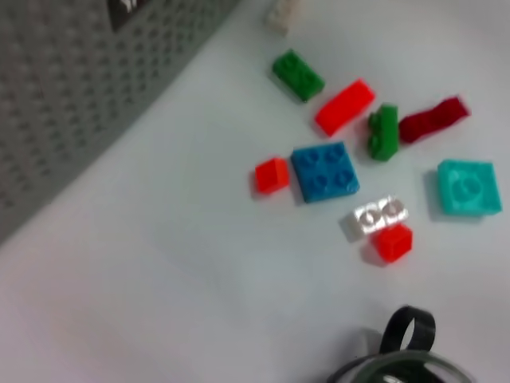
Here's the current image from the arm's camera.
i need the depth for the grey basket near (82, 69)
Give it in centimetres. about 18.3 centimetres
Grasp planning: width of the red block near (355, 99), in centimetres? about 1.6 centimetres
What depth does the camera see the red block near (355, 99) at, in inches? about 11.2 inches
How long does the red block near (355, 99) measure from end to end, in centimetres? about 3.6 centimetres
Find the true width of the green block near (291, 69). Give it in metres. about 0.017 metres
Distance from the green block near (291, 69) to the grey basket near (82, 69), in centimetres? about 14.5 centimetres
